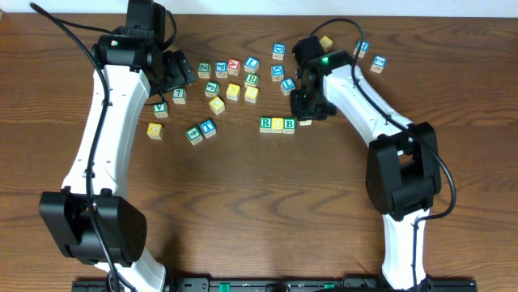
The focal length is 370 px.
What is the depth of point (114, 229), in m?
0.429
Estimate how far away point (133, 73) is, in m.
0.491
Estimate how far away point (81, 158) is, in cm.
44.2
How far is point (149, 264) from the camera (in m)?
0.616
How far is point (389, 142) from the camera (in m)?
0.515
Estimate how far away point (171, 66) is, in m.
0.693
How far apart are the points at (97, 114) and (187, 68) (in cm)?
28.2
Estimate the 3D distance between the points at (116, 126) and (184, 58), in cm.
30.1
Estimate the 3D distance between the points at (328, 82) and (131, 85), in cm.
32.6
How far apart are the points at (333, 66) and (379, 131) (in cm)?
17.2
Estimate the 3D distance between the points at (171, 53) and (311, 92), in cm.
27.4
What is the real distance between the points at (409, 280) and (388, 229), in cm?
11.8
